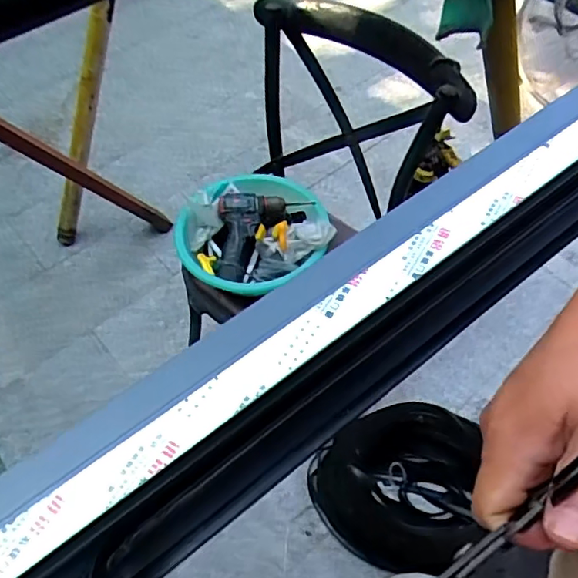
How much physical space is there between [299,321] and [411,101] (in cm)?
227.1

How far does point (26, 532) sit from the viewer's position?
0.895 ft

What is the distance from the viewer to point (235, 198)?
118.2 cm

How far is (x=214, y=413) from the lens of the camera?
0.301 meters

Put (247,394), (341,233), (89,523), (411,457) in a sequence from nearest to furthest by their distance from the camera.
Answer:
(89,523), (247,394), (341,233), (411,457)

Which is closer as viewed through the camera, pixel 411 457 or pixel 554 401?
pixel 554 401

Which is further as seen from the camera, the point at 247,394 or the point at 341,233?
the point at 341,233

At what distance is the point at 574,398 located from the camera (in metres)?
0.279

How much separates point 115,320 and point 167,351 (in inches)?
8.74

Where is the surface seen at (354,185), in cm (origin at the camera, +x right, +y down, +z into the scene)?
(23.3, -36.7, 200.2)

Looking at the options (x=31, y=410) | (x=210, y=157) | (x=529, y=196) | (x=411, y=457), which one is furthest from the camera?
(x=210, y=157)

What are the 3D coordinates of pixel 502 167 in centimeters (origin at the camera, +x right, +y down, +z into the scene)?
(15.0, -8.5, 39.7)

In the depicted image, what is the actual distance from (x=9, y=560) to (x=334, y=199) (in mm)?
1777

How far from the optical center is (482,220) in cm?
36.9

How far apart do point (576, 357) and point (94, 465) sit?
0.253 m

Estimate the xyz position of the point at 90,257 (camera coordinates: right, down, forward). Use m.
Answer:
(-0.657, -0.106, 1.871)

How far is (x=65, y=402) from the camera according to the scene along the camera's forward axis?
1.587 metres

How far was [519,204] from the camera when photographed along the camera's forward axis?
0.377m

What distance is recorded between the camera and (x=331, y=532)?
1.335 m

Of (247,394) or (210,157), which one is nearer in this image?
(247,394)

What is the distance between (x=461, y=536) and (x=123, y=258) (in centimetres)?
129.7

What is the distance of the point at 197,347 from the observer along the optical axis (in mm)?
322

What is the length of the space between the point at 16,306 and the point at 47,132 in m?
0.992
